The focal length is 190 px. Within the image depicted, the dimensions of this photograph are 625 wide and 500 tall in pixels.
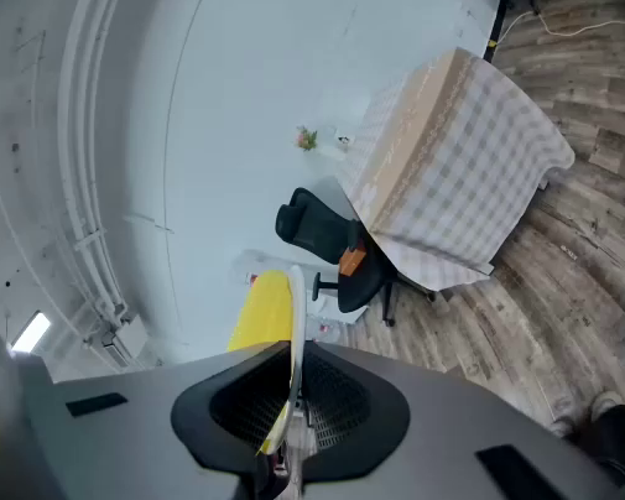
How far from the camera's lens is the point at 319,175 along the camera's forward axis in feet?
4.644

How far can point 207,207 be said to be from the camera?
1571 mm

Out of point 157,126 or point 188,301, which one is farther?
point 188,301

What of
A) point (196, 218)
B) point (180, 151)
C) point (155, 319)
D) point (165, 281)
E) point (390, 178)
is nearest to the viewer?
point (390, 178)

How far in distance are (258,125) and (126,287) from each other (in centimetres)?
349.6

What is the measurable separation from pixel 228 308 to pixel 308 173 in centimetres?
204.4

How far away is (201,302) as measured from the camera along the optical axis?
2323 millimetres

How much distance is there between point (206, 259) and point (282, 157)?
1392 millimetres

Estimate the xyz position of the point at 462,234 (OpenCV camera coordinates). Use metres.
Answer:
(0.555, -0.053, 0.594)

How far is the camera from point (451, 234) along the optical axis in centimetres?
59.3

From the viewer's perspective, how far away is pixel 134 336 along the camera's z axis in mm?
2520

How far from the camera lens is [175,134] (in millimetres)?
1199

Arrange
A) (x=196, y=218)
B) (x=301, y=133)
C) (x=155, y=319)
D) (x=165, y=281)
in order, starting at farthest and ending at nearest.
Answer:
(x=155, y=319) > (x=165, y=281) > (x=196, y=218) > (x=301, y=133)

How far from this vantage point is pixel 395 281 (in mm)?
1398

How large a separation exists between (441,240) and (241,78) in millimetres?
1611

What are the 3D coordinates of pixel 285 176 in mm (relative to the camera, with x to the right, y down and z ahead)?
(-216, -596, 1424)

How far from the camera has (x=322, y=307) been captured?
5.992 ft

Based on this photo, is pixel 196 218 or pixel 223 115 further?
pixel 196 218

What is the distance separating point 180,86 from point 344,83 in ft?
4.308

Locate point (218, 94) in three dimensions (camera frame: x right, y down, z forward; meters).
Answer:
(-0.700, -1.191, 1.056)

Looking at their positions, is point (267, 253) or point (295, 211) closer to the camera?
point (295, 211)

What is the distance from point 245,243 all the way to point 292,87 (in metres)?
1.411

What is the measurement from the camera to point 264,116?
117.1cm
